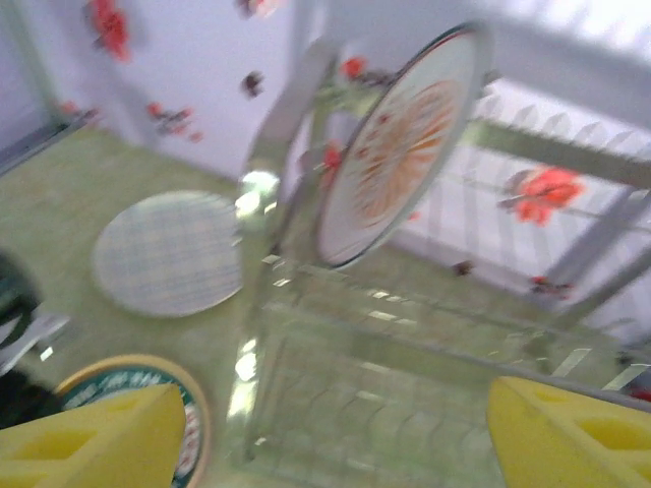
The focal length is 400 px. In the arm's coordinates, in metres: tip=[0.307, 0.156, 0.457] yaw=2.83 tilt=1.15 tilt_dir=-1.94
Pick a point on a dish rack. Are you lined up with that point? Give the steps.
Dish rack: at (369, 361)
Spot straight below the gripper: below the image
Offset right in the image ≈ 0.036 m
Offset up in the image ≈ 0.064 m
Image right, in the arm's axes = (cos(yaw), sin(yaw)) = (cos(2.83), sin(2.83)) = (-0.952, 0.307)
Image up, in the arm's axes = (-sin(yaw), cos(yaw)) = (-0.307, -0.952)
Move = offset right * image right + offset up * image up = 0.036 * (-0.952, 0.307) + 0.064 * (-0.307, -0.952) = (-0.054, -0.050) m
New position = tip + move = (0.307, 0.156) + (-0.054, -0.050) = (0.253, 0.106) m
Length of the move = sqrt((-0.054)^2 + (-0.050)^2) = 0.074 m
Lined up (within 0.02 m)? 0.074 >= 0.02, so no
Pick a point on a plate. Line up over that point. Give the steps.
Plate: at (403, 142)
Spot straight below the gripper: below the image
Offset right in the image ≈ 0.061 m
Offset up in the image ≈ 0.205 m
Image right, in the arm's axes = (cos(yaw), sin(yaw)) = (cos(2.83), sin(2.83)) = (-0.952, 0.307)
Image up, in the arm's axes = (-sin(yaw), cos(yaw)) = (-0.307, -0.952)
Move = offset right * image right + offset up * image up = 0.061 * (-0.952, 0.307) + 0.205 * (-0.307, -0.952) = (-0.121, -0.176) m
New position = tip + move = (0.307, 0.156) + (-0.121, -0.176) = (0.186, -0.020) m
Length of the move = sqrt((-0.121)^2 + (-0.176)^2) = 0.214 m
Lined up before the move (within 0.02 m)? 0.214 >= 0.02, so no
